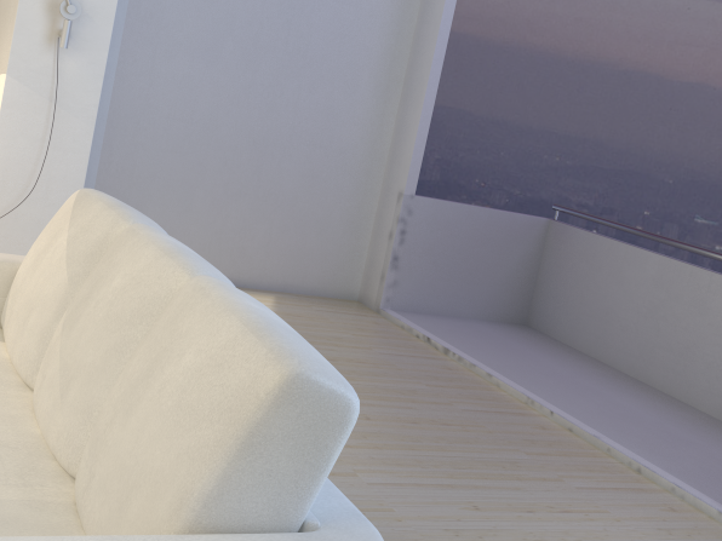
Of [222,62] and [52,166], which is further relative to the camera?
[222,62]

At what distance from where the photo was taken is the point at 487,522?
3572mm

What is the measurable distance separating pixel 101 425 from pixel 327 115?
4.73 m

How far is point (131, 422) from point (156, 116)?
4497mm

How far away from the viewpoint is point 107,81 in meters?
4.98

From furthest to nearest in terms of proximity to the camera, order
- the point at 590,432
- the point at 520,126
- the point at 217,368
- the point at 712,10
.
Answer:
the point at 520,126, the point at 712,10, the point at 590,432, the point at 217,368

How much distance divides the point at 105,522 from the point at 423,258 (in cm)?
499

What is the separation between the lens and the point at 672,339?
19.6 feet

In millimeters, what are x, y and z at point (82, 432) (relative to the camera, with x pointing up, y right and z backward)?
(-336, -575, -2296)

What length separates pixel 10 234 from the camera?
168 inches

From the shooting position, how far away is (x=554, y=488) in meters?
4.06

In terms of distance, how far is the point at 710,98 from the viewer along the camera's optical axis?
357 inches

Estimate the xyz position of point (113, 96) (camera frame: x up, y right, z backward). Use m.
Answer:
(0.99, -1.39, -6.16)

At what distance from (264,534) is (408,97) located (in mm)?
5293

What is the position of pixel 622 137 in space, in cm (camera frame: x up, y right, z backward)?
(119, 233, -942)

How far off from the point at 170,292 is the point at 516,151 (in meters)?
7.85

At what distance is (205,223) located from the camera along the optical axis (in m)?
6.54

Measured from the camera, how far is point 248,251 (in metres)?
6.70

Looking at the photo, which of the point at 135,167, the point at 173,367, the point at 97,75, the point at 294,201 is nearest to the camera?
the point at 173,367

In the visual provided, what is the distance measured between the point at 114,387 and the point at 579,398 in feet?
11.9

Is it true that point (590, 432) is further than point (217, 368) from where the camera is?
Yes

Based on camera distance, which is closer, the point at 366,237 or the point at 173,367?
the point at 173,367

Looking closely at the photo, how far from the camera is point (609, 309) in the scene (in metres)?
6.51
